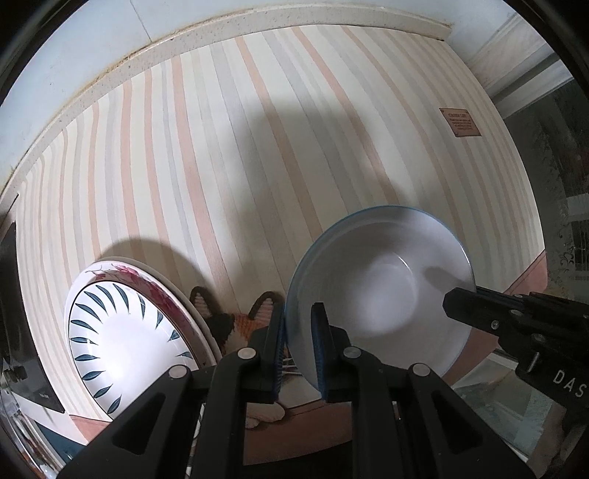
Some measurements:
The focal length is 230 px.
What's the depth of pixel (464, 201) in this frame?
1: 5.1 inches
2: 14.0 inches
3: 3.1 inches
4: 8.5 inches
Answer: 4
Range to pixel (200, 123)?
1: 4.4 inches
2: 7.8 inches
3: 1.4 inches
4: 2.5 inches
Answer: 2
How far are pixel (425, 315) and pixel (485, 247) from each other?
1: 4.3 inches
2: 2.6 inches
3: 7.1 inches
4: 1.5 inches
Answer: 3
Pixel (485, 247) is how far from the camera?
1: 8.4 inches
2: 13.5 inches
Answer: 1
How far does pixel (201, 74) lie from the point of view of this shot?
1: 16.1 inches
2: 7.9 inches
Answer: 2
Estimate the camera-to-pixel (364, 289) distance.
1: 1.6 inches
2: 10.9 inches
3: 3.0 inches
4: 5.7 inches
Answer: 4
